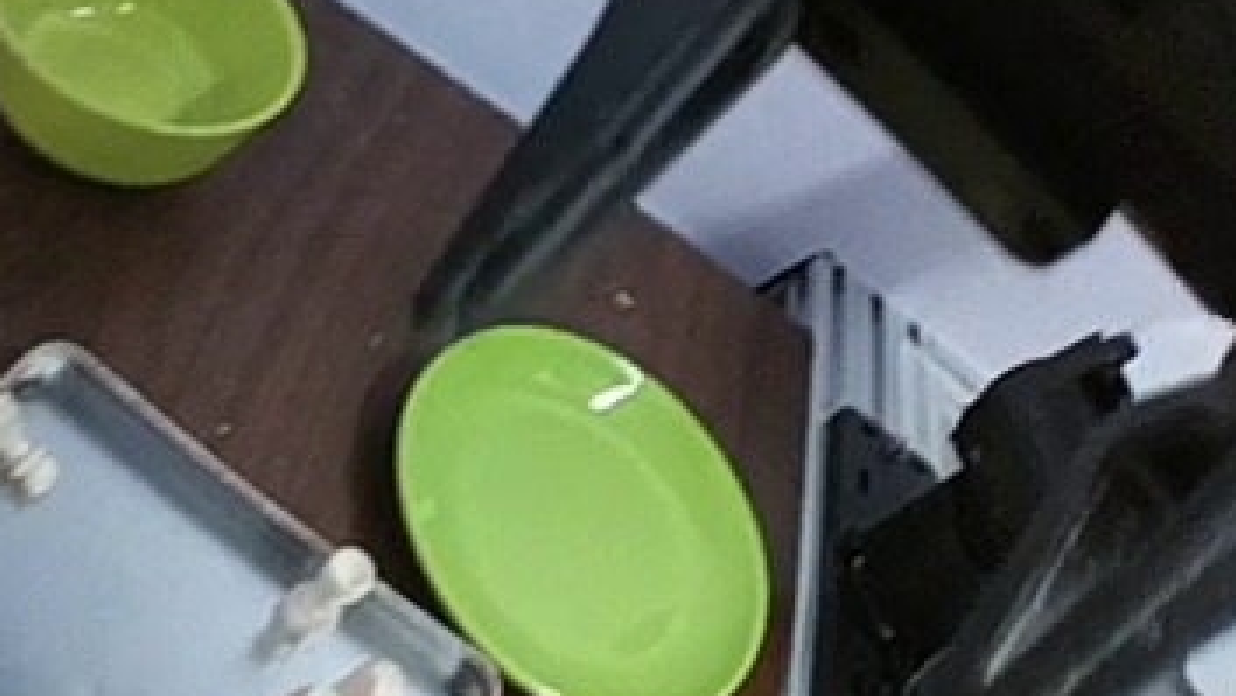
Prompt: Let's figure out how wide the plate at (582, 526) is. Roughly is fine.
Response: 15 cm.

Prompt: Work out how far the bowl is from the camera's viewpoint. Roughly is fine.
Response: 39 cm.

